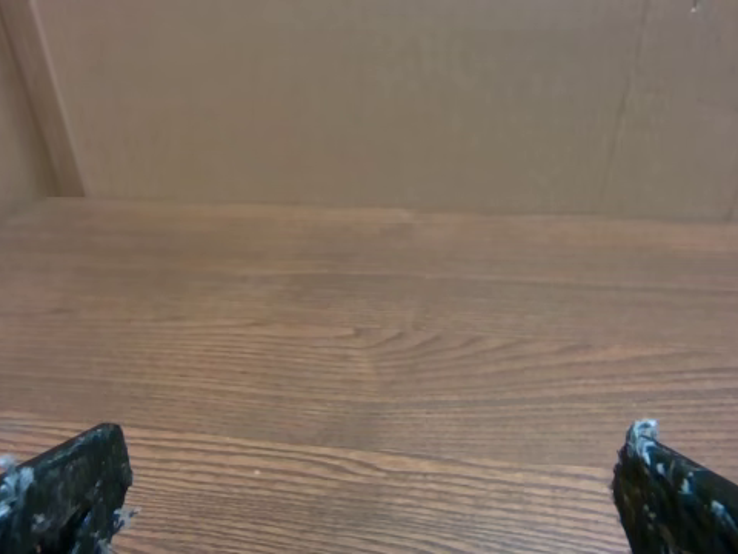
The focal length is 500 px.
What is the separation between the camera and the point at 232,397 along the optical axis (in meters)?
0.345

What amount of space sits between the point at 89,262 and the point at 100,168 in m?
0.204

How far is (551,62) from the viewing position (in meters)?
0.522

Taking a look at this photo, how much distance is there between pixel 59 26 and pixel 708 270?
756 mm

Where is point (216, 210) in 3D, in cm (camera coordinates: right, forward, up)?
(-19.2, 63.3, 8.4)

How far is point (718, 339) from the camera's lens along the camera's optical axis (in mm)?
383

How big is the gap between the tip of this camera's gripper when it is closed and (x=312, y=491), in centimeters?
20.5

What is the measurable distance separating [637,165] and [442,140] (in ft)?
0.731

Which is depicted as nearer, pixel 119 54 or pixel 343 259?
pixel 343 259

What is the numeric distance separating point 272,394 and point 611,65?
1.546ft

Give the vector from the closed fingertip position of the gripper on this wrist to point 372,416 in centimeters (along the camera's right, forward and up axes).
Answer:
(0.2, 23.1, -5.7)

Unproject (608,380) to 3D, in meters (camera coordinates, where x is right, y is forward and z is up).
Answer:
(0.168, 0.347, -0.073)

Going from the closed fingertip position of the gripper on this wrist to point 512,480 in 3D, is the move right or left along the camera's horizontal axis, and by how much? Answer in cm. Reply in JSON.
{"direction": "right", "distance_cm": 8.1}

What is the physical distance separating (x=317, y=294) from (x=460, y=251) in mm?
161

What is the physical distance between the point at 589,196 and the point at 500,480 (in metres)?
0.414

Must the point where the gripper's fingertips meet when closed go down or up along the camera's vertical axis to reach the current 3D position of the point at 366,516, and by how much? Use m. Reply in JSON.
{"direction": "down", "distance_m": 0.093}

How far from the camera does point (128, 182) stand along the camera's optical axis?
26.41 inches

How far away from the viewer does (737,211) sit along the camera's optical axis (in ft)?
1.857

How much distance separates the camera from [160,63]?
588 mm

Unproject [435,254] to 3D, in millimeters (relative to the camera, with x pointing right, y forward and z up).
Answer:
(69, 515, 23)

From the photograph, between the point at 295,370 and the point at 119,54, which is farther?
the point at 119,54

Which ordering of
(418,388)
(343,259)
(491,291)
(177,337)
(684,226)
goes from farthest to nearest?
(684,226) > (343,259) > (491,291) > (177,337) > (418,388)

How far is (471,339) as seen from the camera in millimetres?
393

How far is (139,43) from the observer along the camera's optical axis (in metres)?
0.580

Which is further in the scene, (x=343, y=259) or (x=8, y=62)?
(x=8, y=62)

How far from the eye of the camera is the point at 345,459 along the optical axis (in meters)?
0.298

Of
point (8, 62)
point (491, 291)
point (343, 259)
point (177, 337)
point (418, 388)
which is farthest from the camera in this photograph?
point (8, 62)
